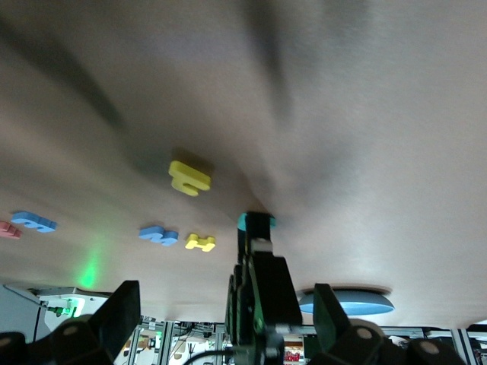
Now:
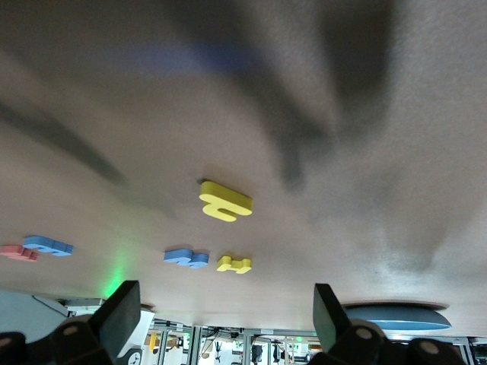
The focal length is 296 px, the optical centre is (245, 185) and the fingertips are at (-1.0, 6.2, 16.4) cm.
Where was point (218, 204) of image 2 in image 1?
[183, 179]
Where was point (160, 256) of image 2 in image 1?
[135, 233]
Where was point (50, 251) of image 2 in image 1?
[35, 226]
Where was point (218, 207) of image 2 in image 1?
[183, 182]
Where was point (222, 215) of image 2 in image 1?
[187, 190]
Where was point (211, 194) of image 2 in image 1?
[178, 170]
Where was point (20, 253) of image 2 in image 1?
[6, 229]
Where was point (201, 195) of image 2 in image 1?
[169, 171]
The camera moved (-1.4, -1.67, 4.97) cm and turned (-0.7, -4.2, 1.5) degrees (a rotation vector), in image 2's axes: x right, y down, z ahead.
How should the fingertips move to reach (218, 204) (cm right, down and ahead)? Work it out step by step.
Match in image 1: (183, 179)
Lens distortion: small
With the camera's turn undone = (183, 179) rotated by (0.7, 4.2, -1.5) degrees = (205, 177)
Shift in y = 177 - 204 = -27 px
Pixels from centre = 177 - 185 = -8 px
Depth = (focal length * move down - pixels from centre * move ahead) / shift = (296 * (-1.67) - (-8) * 4.97) / (-27) = (-494.32 - (-39.76)) / (-27) = -454.56 / (-27) = 16.8 cm
Right of the camera = (x - centre x) * depth / focal length = (218 - 245) * 16.8 / 296 = -1.5 cm
Down from the camera = (y - centre y) * depth / focal length = (204 - 185) * 16.8 / 296 = 1.1 cm
Offset = (right, down, depth) - fingertips = (-1.5, 1.1, 16.8) - (-1.0, 6.2, 16.4) = (-0.5, -5.1, 0.4) cm
Between the fingers? no
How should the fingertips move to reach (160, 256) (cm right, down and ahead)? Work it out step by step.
Match in image 1: (135, 233)
Lens distortion: small
With the camera's turn undone = (135, 233) rotated by (0.7, 4.2, -1.5) degrees = (160, 231)
Shift in y = 231 - 256 = -25 px
Pixels from centre = 231 - 185 = 46 px
Depth = (focal length * move down - pixels from centre * move ahead) / shift = (296 * (-1.67) - 46 * 4.97) / (-25) = (-494.32 - 228.62) / (-25) = -722.94 / (-25) = 28.9 cm
Right of the camera = (x - centre x) * depth / focal length = (160 - 245) * 28.9 / 296 = -8.3 cm
Down from the camera = (y - centre y) * depth / focal length = (256 - 185) * 28.9 / 296 = 6.9 cm
Offset = (right, down, depth) - fingertips = (-8.3, 6.9, 28.9) - (-1.0, 6.2, 16.4) = (-7.3, 0.7, 12.5) cm
Between the fingers? no
